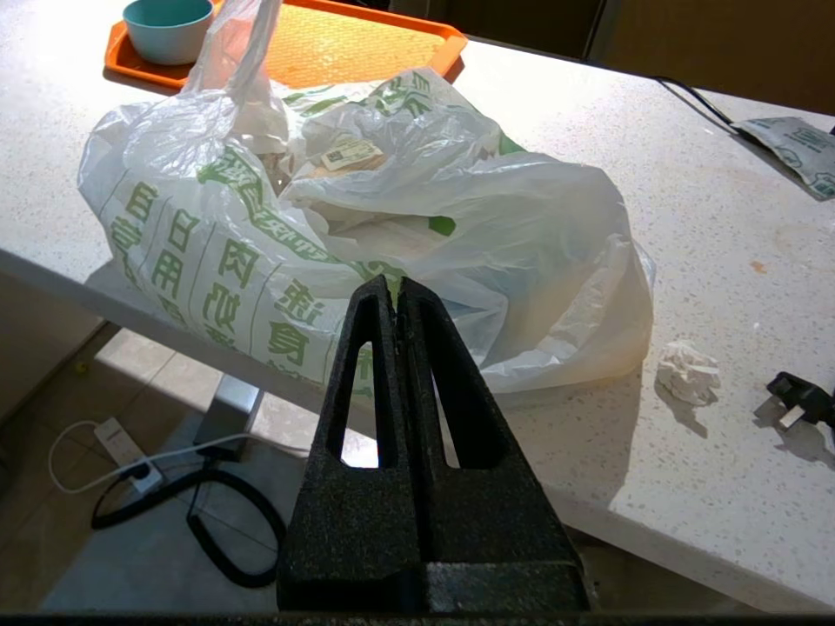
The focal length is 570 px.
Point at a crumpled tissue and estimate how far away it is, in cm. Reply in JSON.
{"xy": [689, 371], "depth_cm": 37.5}
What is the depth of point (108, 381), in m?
1.359
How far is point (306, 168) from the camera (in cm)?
43.0
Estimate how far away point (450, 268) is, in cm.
35.4
